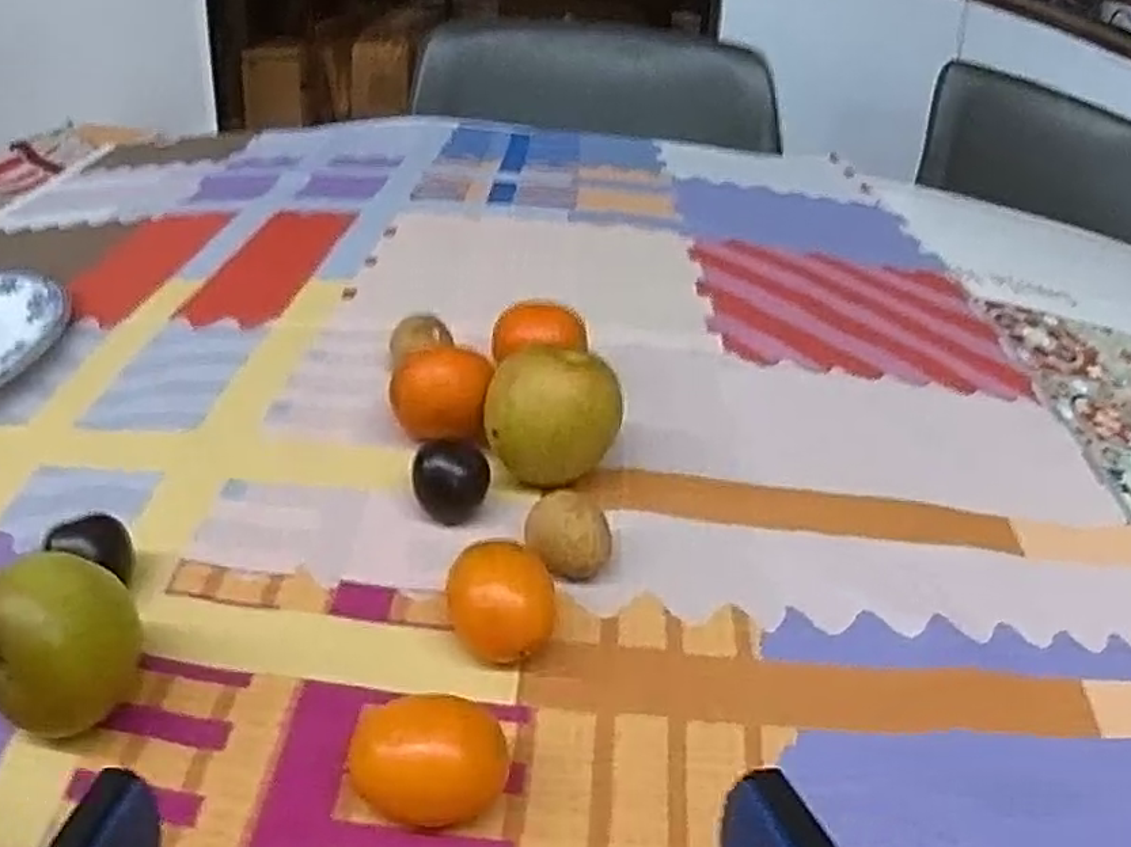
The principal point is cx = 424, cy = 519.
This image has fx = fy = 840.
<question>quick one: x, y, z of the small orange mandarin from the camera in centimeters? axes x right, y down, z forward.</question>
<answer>(-0.3, 4.8, 18.3)</answer>
